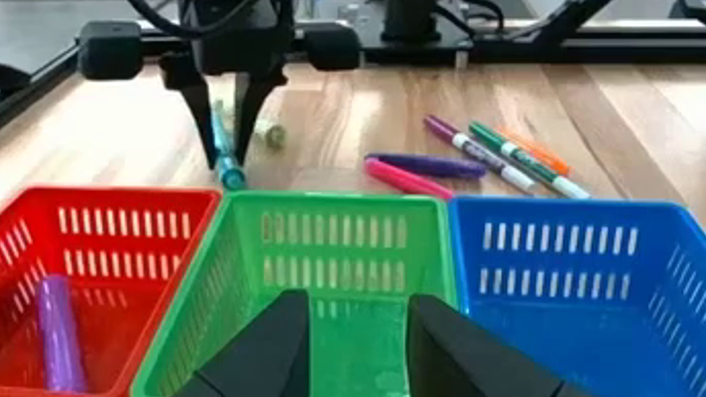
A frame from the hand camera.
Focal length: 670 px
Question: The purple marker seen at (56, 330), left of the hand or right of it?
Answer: left

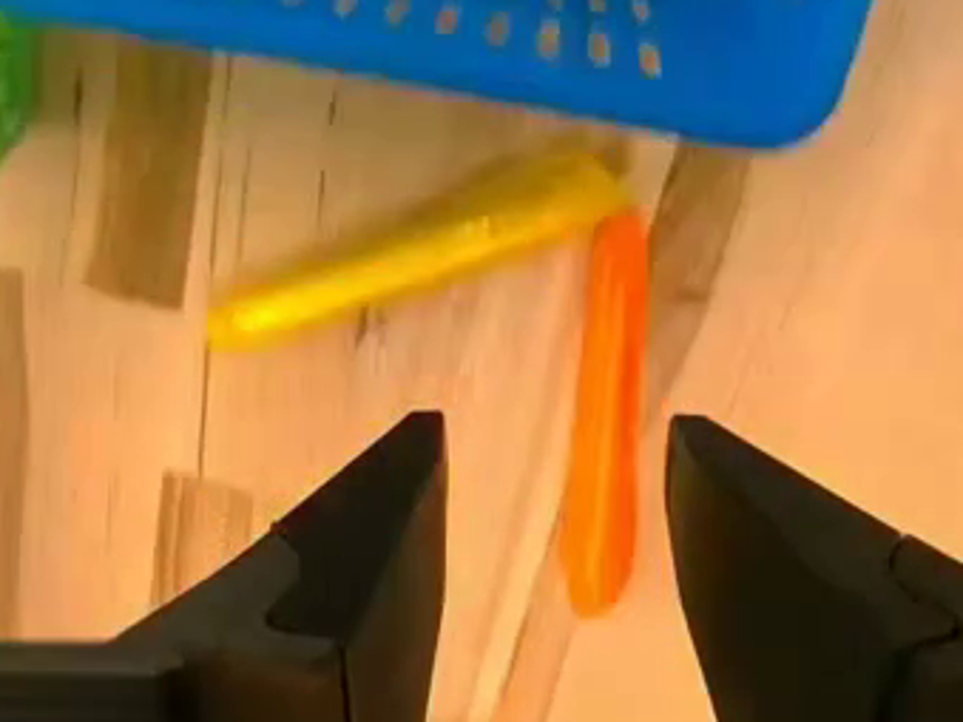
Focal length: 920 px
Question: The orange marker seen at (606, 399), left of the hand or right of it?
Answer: right

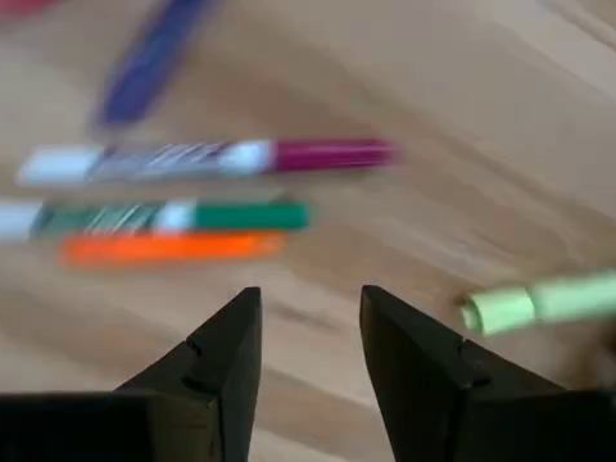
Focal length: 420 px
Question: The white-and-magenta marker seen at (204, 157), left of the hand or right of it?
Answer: left

